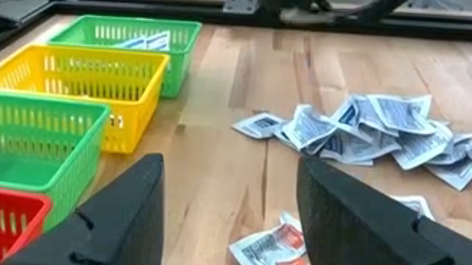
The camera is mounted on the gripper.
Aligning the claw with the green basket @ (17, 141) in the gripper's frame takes 15.7 centimeters left and 11.6 centimeters down.
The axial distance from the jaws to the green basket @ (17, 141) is 25.5 centimeters.
